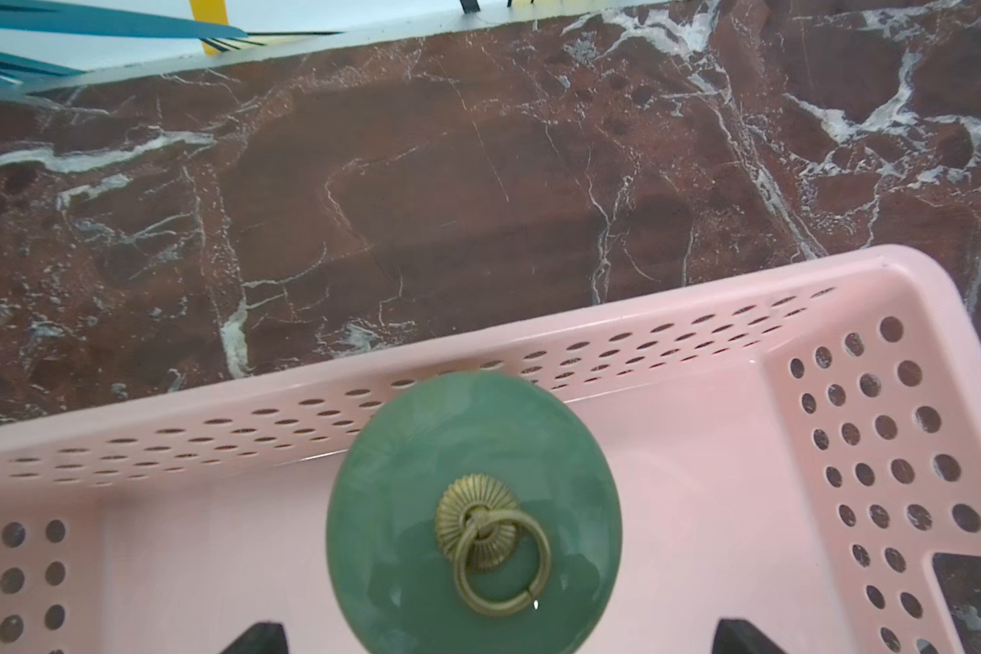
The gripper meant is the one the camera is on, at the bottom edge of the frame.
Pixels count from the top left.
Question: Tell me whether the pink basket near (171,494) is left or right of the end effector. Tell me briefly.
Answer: Pretty sure it's left.

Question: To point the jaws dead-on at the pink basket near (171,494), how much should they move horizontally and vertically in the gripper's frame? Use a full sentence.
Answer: The gripper should go 14.5 cm to the left and 4.3 cm down.

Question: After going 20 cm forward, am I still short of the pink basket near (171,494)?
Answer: no

